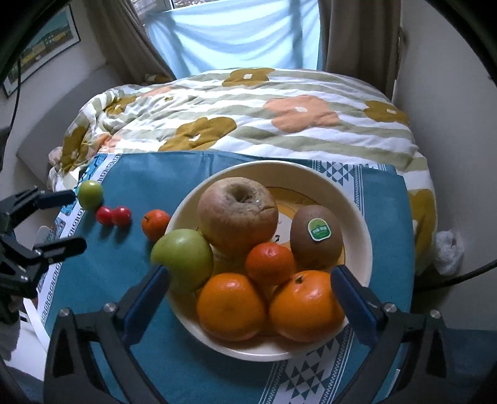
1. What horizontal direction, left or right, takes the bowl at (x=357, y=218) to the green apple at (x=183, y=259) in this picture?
Left.
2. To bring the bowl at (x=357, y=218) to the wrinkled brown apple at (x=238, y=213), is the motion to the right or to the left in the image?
Left.
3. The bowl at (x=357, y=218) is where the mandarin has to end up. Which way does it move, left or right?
Right.
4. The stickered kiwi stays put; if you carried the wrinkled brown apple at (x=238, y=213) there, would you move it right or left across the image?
Right.
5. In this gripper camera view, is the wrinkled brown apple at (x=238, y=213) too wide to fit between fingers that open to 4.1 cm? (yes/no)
Yes.
